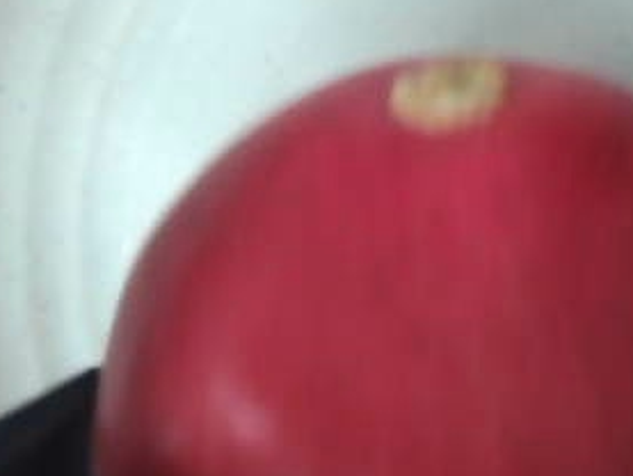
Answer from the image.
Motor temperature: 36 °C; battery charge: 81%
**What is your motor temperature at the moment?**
36 °C

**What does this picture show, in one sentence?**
It shows a blurry close-up of a round, shiny red object with a pale yellowish mark, in front of a whitish surface.

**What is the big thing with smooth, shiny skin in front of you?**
A round red fruit or vegetable, possibly a pomegranate.

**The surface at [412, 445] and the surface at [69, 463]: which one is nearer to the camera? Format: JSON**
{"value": "surface at [412, 445]"}

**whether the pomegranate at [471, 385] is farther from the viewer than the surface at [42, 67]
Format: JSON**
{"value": false}

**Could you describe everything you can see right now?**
A large, smooth, rounded red object, which looks like a fruit or vegetable, fills most of my view, with a pale yellowish scar near its top. Behind it is a whitish surface with faint curved ridges, and a dark shape shows in the lower left corner. The picture is rather blurry.

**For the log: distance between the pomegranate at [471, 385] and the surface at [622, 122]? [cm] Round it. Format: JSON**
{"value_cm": 3}

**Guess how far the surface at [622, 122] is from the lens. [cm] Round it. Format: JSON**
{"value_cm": 9}

